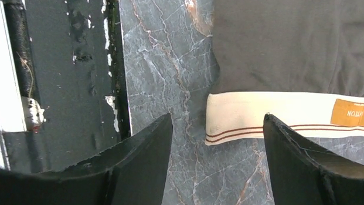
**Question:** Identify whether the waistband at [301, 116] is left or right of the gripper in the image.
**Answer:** right

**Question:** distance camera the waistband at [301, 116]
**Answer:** 0.208 m

